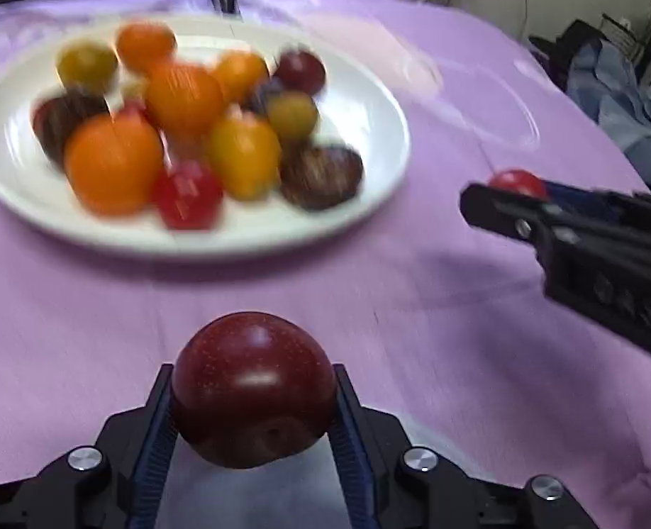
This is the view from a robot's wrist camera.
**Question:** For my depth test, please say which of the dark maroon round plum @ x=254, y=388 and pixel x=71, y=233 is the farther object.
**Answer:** pixel x=71, y=233

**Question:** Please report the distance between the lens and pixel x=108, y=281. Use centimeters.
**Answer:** 16.9 cm

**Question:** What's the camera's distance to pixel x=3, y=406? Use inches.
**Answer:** 4.8 in

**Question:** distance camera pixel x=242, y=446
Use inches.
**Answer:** 3.6 in

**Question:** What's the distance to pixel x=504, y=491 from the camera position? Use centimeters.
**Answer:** 7.7 cm

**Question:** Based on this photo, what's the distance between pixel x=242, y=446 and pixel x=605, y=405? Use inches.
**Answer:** 8.4 in

